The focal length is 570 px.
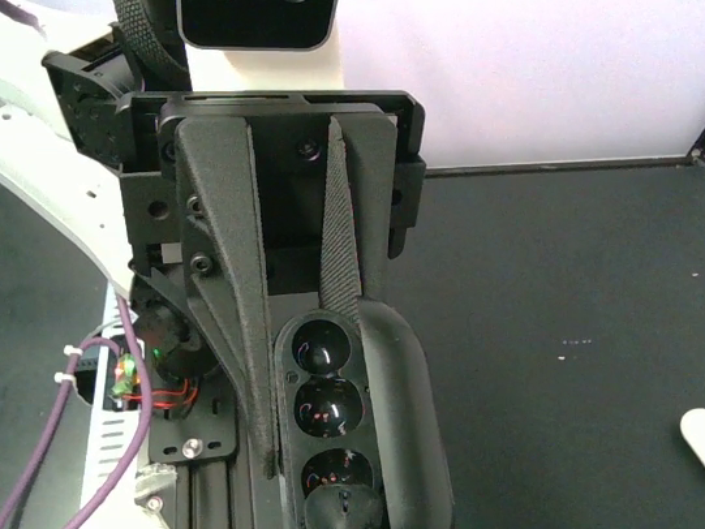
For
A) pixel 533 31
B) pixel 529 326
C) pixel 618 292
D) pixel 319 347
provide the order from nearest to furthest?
pixel 319 347
pixel 529 326
pixel 618 292
pixel 533 31

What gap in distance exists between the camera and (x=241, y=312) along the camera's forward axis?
13.6 centimetres

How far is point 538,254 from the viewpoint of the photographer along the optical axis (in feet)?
2.15

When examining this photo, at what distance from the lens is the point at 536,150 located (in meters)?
0.83

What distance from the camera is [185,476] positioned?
442 millimetres

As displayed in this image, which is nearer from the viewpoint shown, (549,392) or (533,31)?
(549,392)

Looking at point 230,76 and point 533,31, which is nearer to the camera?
point 230,76

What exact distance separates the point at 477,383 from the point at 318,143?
1.353 ft

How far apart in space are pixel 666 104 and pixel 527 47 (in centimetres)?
26.3

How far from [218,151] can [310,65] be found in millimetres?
66

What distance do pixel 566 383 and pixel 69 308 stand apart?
48.1cm

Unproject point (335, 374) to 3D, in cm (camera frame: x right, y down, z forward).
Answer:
(-0.4, 2.4, 12.3)

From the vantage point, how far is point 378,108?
6.83 inches

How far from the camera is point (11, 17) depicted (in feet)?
1.07

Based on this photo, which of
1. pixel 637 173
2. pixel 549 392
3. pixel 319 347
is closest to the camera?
pixel 319 347

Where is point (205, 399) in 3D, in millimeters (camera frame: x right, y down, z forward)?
(-126, 115, 481)

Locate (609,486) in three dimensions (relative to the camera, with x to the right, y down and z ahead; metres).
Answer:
(0.215, 0.186, 0.482)

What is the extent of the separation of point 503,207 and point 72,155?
1.620 feet

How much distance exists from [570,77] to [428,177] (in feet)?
0.77

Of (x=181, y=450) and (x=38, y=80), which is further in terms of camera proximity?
(x=181, y=450)

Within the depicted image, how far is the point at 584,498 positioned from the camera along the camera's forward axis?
0.47 m

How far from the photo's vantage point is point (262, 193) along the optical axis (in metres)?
0.17

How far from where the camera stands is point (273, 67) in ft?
0.63
